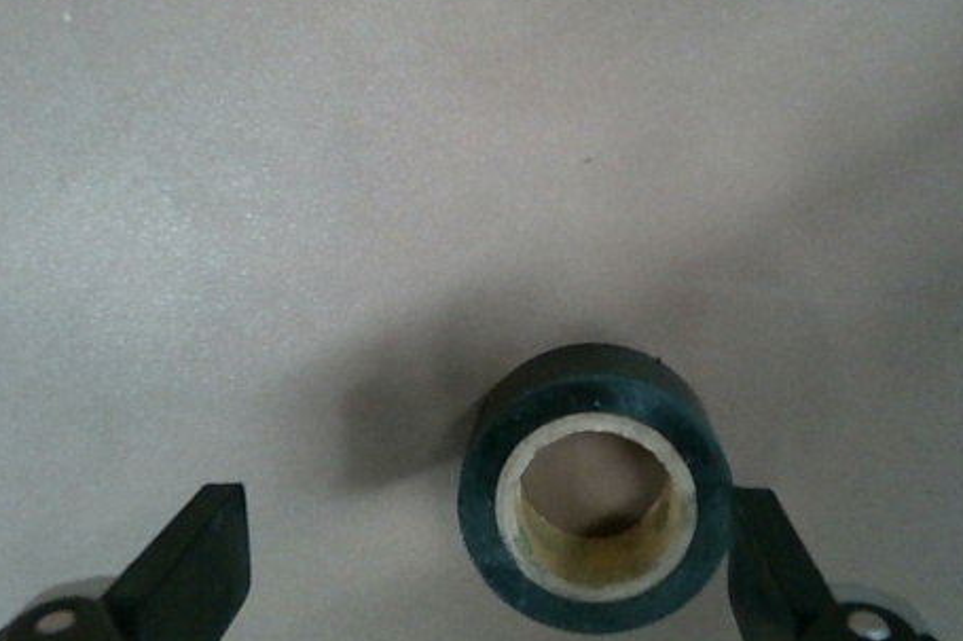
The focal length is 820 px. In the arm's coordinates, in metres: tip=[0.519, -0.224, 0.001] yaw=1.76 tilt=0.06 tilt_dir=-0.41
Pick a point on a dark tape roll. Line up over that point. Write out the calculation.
Dark tape roll: at (593, 487)
Going straight down, the gripper lands at: (488, 541)
Error right in the image ≈ 0.021 m
Error up in the image ≈ 0.009 m
Image right, in the arm's axes = (cos(yaw), sin(yaw)) = (cos(1.76), sin(1.76)) = (-0.188, 0.982)
Image up, in the arm's axes = (-sin(yaw), cos(yaw)) = (-0.982, -0.188)
Move = error right · image right + error up · image up = 0.021 · (-0.188, 0.982) + 0.009 · (-0.982, -0.188) = (-0.013, 0.019) m
Goal = tip + move = (0.519, -0.224) + (-0.013, 0.019) = (0.506, -0.205) m
Distance to move = √((-0.013)² + 0.019²) = 0.023 m
Lined up before the move (within 0.02 m)? 0.023 ≥ 0.02, so no
